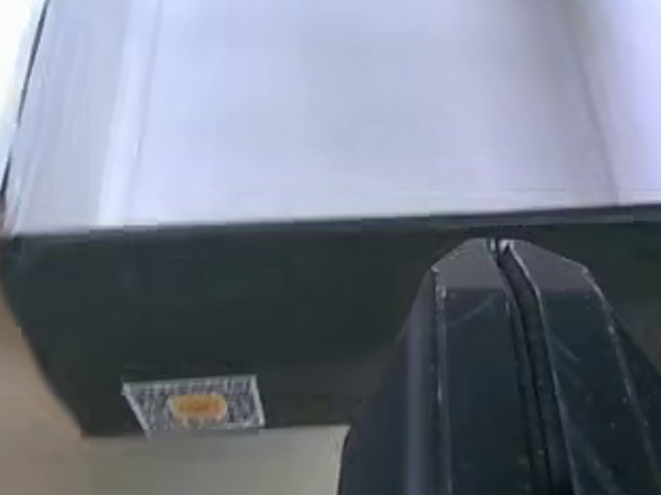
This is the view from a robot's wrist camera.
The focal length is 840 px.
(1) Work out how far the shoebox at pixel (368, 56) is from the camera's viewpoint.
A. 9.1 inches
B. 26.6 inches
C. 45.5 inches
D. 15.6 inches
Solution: A
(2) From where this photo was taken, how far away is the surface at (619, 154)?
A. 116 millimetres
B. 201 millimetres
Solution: B
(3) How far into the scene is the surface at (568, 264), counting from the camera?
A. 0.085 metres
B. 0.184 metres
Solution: A
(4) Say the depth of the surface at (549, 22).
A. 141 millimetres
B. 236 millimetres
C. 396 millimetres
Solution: B
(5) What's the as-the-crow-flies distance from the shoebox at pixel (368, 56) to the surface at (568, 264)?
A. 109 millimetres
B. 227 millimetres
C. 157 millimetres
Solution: C
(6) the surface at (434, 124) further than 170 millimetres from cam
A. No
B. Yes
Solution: B
